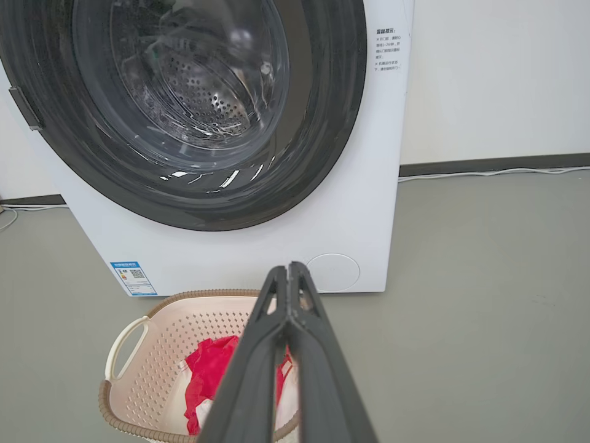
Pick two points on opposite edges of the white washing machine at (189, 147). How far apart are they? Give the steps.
Physical span ≈ 61.9 cm
Endpoints: (34, 147), (399, 147)
Apparent span = 399 - 34 = 365 px
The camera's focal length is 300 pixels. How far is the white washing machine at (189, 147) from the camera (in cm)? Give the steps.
Depth = focal length × physical span / apparent span = 300 × 61.9 / 365 = 50.9 cm
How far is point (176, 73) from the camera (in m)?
0.478
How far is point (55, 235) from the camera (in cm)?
114.2
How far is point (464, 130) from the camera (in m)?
0.993
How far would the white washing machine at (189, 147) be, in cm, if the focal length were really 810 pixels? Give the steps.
Depth = focal length × physical span / apparent span = 810 × 61.9 / 365 = 137.4 cm
